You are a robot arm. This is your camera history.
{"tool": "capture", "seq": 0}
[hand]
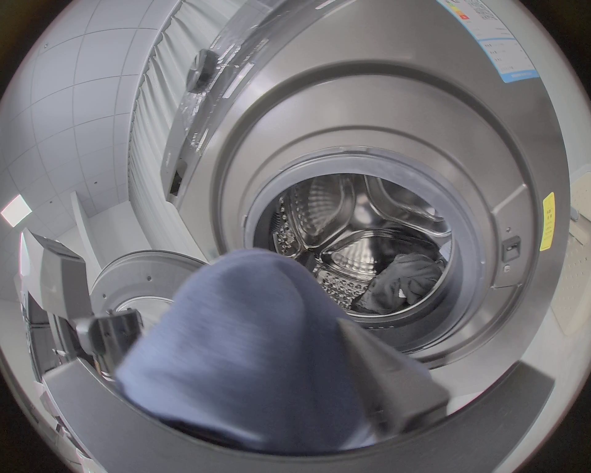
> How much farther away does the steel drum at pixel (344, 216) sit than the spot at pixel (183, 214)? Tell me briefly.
I'd say 129 mm.
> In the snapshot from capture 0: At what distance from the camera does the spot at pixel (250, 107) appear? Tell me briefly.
131 mm or so.
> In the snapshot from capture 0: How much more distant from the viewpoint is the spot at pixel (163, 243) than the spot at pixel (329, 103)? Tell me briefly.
It's 1906 mm farther away.
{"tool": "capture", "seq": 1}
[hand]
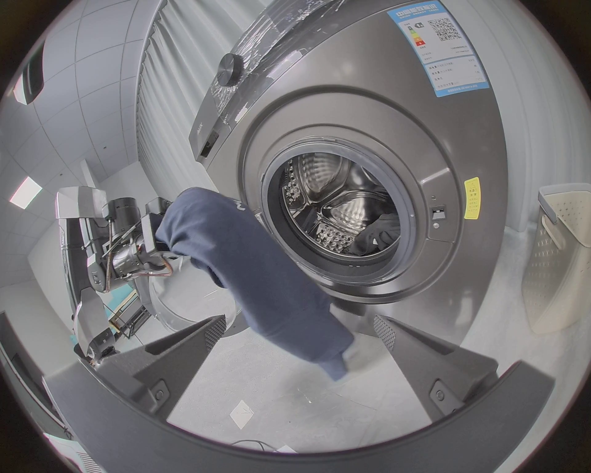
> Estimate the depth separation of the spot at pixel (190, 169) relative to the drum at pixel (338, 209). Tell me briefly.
It's 867 mm farther away.
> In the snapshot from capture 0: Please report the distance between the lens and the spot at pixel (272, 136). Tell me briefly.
The camera is 145 mm from the spot at pixel (272, 136).
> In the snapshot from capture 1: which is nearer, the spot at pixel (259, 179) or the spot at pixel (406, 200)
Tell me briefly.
The spot at pixel (406, 200).
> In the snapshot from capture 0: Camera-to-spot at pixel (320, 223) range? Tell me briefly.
I'd estimate 499 mm.
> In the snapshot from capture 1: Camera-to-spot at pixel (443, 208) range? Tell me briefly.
It's roughly 162 mm from the lens.
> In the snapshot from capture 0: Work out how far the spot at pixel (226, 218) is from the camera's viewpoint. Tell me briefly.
Depth: 246 mm.
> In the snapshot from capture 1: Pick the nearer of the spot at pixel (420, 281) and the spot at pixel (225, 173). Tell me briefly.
The spot at pixel (420, 281) is nearer.
